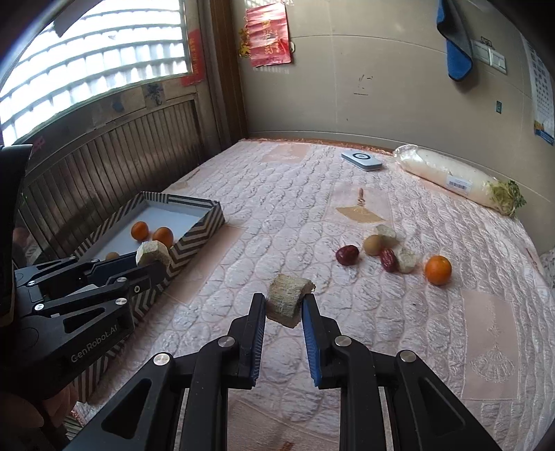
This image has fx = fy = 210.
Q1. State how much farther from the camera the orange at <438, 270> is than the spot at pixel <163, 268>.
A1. 30 mm

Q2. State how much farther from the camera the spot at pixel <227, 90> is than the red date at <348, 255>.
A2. 408 mm

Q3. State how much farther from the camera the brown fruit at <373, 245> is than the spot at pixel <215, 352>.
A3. 154 mm

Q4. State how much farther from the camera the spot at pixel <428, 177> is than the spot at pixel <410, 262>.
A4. 147 mm

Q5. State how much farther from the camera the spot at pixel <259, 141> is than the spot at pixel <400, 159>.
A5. 230 mm

